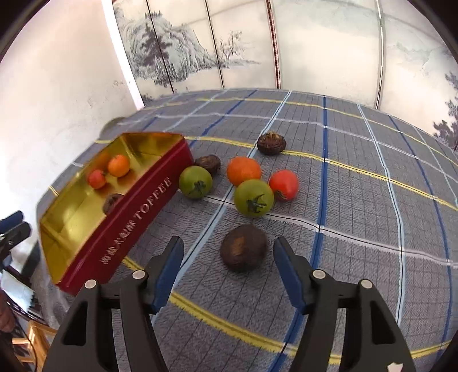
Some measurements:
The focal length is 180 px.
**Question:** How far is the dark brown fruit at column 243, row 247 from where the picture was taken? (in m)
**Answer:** 0.127 metres.

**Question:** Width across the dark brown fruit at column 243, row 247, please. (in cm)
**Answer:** 3.6 centimetres.

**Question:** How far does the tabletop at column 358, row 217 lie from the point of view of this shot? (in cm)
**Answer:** 14.7 centimetres.

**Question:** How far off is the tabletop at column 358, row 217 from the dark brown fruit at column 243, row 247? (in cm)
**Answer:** 12.7 centimetres.

